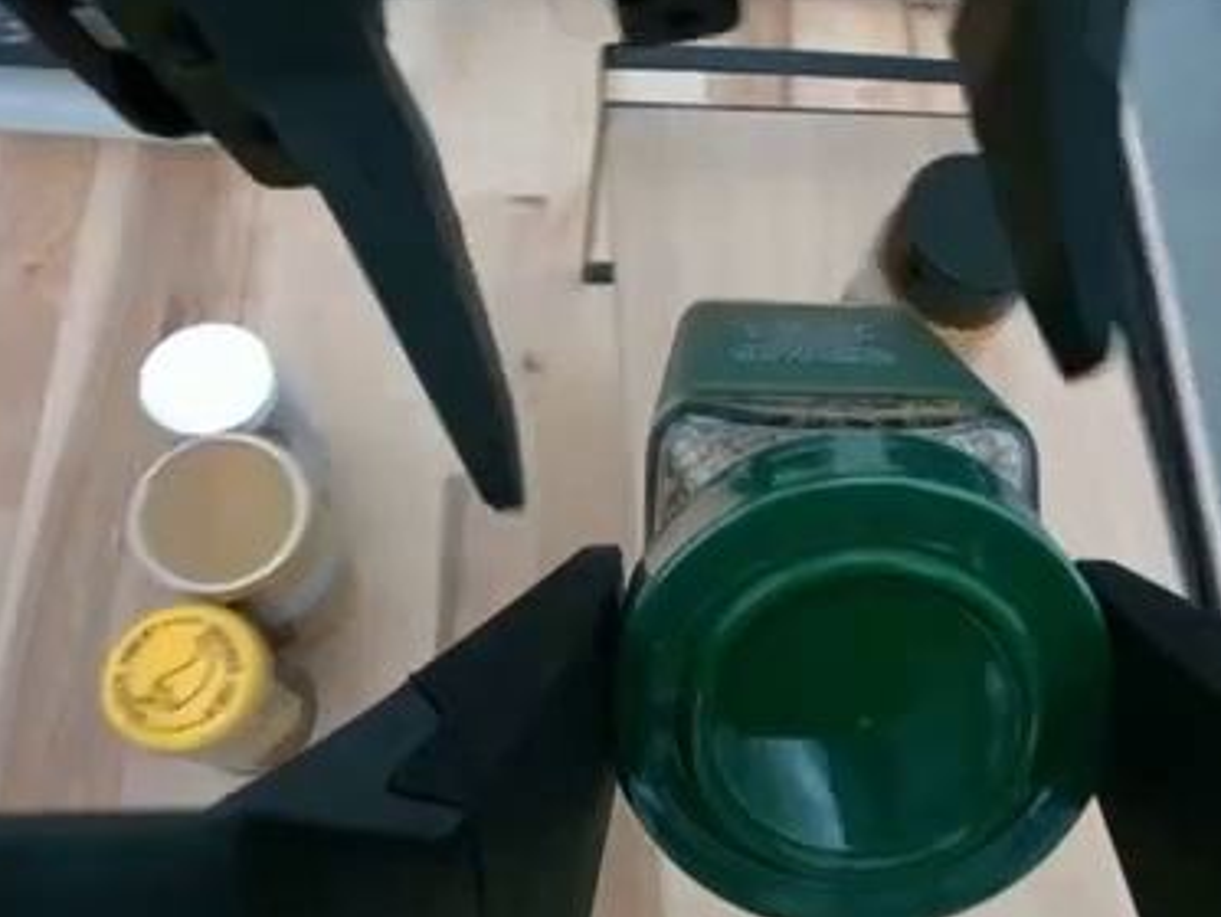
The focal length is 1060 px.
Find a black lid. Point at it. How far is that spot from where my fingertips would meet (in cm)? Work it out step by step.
Where the fingertips would meet: pixel (859, 606), depth ≈ 10.9 cm
Black lid: pixel (964, 230), depth ≈ 28.9 cm
Forward = object depth − fingertip depth = 28.9 − 10.9 = 18.0 cm
Right of the fingertips ≈ 4.6 cm
Down from the fingertips ≈ -7.2 cm
Straight-line distance = √(forward² + right² + down²) = √(18.0² + 4.6² + (-7.2)²) = 19.9 cm
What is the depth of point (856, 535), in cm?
8.8
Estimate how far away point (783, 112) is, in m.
0.429
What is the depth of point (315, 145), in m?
0.129
